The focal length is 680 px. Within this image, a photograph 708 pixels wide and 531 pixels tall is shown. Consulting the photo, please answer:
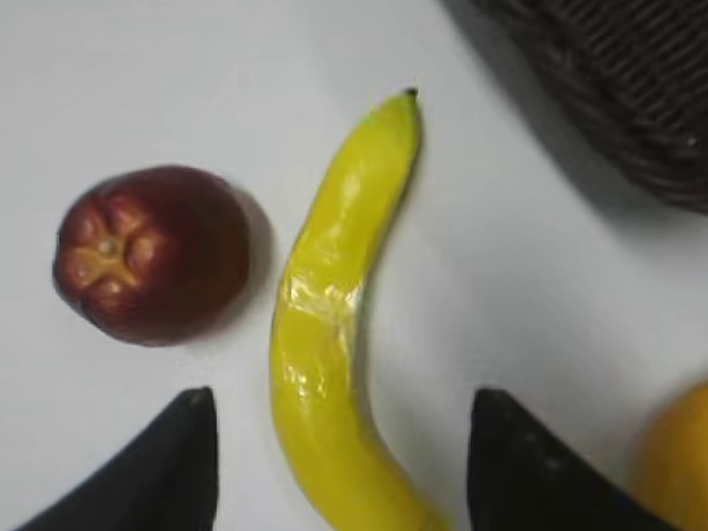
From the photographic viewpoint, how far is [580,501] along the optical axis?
0.084 meters

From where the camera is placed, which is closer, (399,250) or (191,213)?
(191,213)

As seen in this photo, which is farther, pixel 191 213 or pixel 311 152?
pixel 311 152

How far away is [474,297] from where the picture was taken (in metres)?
0.277

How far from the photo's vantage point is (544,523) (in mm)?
86

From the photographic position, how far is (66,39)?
12.13 inches

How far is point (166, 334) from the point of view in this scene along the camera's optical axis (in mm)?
227

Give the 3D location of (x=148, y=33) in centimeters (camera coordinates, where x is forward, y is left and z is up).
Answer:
(30.6, 9.4, 10.6)

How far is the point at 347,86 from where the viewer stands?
0.972ft

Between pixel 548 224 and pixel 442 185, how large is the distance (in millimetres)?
46

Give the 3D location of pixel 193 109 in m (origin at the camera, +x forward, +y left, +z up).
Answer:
(0.297, 0.071, 0.069)

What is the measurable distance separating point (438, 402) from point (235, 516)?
0.300ft

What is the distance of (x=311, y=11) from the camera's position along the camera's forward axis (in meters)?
0.304

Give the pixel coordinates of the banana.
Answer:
(334, 327)

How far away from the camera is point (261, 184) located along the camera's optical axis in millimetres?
290

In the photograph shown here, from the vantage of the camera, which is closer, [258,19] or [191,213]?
[191,213]

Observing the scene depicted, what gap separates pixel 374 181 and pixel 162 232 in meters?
0.084

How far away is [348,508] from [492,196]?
136 mm
